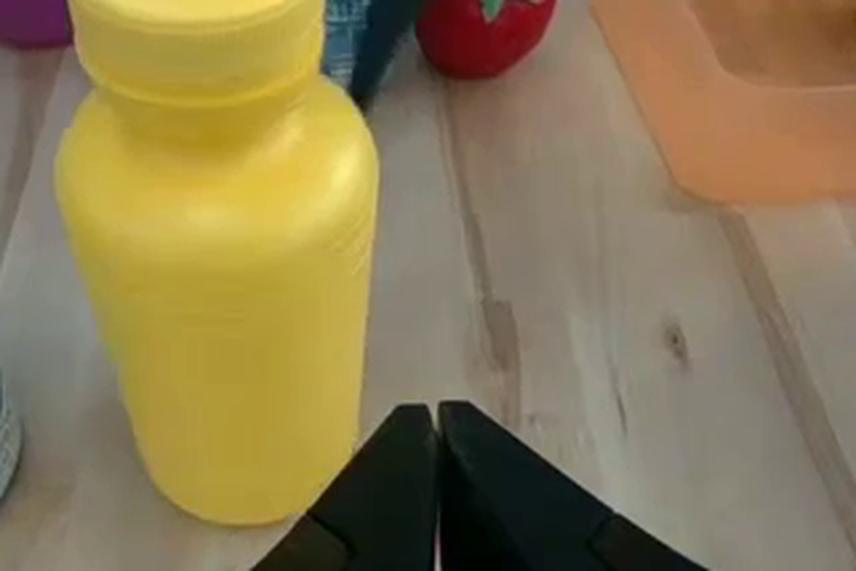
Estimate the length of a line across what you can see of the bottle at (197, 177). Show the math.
True size ≈ 6.8 cm
Endpoints: (57, 177), (380, 177)
Size in the image = 380 - 57 = 323 px
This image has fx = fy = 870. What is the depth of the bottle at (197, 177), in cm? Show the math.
Distance from the camera = focal length · true size / size in the image = 870 · 6.8 / 323 = 18.3 cm
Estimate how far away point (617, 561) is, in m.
0.066
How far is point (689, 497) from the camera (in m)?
0.289
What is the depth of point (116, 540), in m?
0.271
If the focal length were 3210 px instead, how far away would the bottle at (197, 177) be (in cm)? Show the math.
Distance from the camera = focal length · true size / size in the image = 3210 · 6.8 / 323 = 67.6 cm
